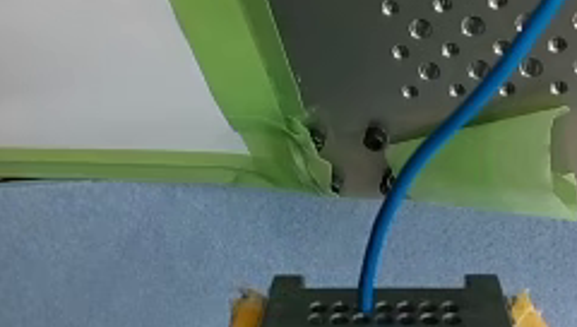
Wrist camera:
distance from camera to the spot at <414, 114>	0.315 m
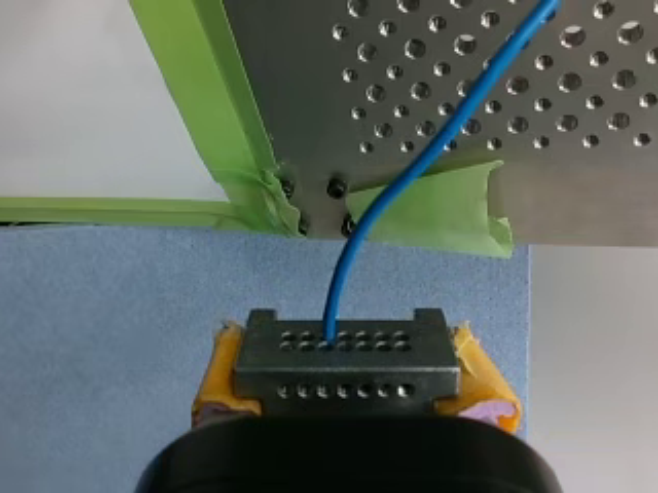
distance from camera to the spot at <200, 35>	0.282 m
